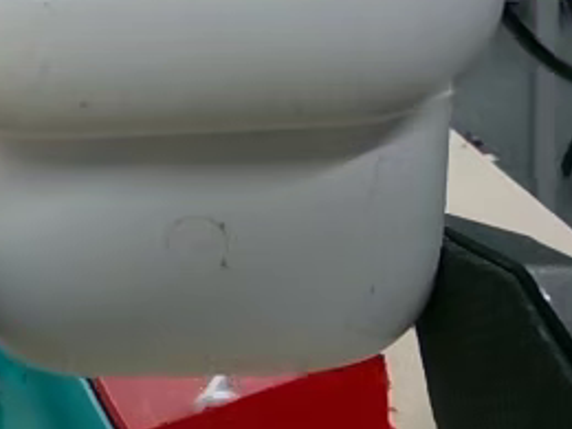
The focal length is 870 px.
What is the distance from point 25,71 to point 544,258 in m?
0.050

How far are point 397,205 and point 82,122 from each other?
3.1cm

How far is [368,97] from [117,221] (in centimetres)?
2.6

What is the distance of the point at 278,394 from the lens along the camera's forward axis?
0.247m

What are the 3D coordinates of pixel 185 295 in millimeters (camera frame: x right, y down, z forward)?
(-10, 8, 84)

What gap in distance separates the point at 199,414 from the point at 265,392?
0.065ft

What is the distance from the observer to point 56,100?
0.239 feet

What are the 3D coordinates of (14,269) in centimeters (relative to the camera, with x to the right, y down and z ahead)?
(-2.7, 0.5, 8.3)

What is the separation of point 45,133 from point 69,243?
11 mm

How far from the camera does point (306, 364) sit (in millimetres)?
88

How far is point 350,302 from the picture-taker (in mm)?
86

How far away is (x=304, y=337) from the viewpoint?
86mm

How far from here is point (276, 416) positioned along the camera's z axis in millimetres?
249

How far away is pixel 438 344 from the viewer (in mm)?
96

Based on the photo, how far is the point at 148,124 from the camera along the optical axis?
75 mm

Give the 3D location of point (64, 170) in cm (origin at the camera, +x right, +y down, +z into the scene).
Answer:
(-2.1, -0.4, 7.9)

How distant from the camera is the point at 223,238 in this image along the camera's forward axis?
8.2 centimetres
